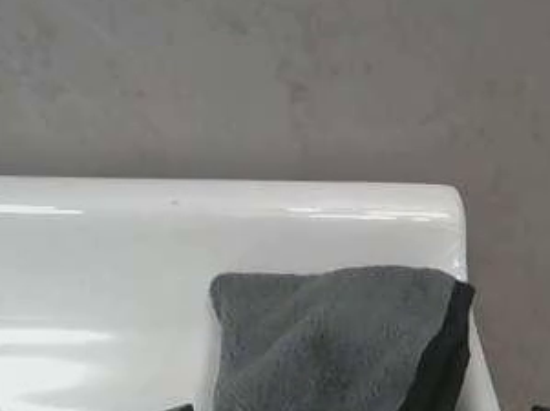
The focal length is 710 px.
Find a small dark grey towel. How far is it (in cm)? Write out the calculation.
Pixel: (344, 364)
Opposite edges: (219, 372), (462, 374)
Span in pixels = √((462 − 219)² + (374 − 372)²) = 243 px
Real span ≈ 8.3 cm
Distance from the camera = focal length × real span ÷ span in pixels = 710 × 8.3 ÷ 243 = 24.3 cm
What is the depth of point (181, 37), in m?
0.267
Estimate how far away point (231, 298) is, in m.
0.274
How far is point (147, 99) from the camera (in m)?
0.283
